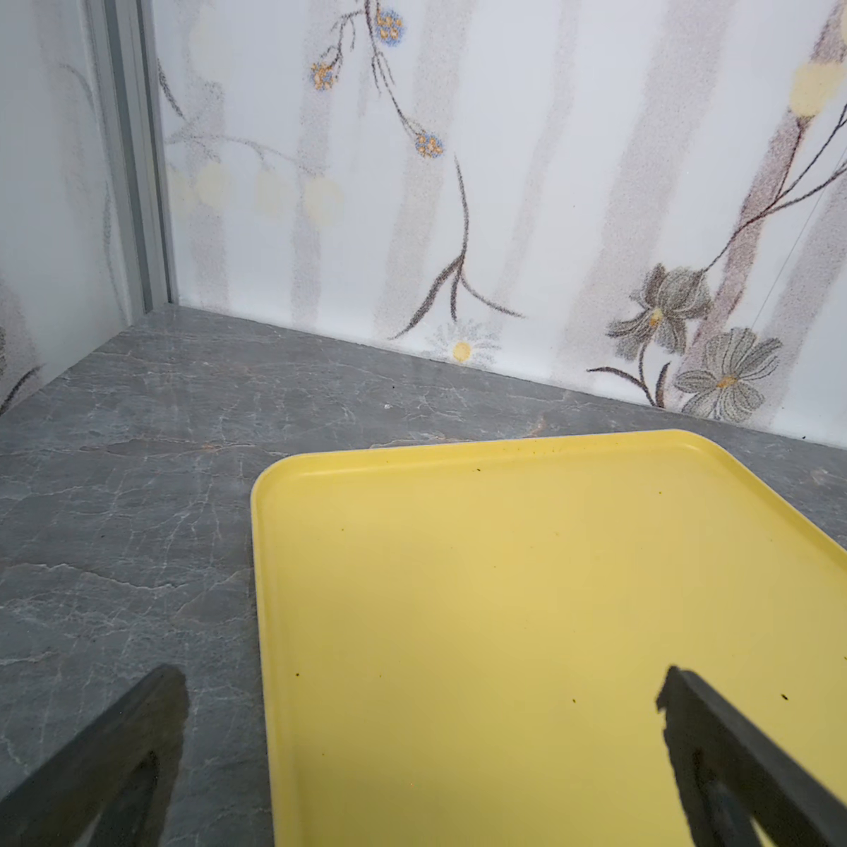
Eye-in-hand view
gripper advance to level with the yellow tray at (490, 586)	12.9 centimetres
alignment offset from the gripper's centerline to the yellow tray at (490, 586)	right by 3.6 centimetres; down by 10.3 centimetres
